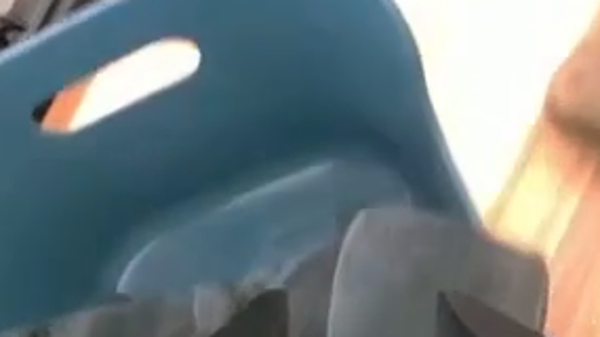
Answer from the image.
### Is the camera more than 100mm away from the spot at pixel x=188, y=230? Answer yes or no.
Yes.

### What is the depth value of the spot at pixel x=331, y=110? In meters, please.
0.251m from the camera.

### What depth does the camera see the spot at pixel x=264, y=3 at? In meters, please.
Its depth is about 0.205m.

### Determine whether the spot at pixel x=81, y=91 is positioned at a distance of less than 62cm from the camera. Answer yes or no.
Yes.

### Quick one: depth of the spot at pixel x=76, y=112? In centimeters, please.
Around 34.0cm.

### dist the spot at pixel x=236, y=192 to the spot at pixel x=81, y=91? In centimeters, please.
Somewhere around 11.3cm.

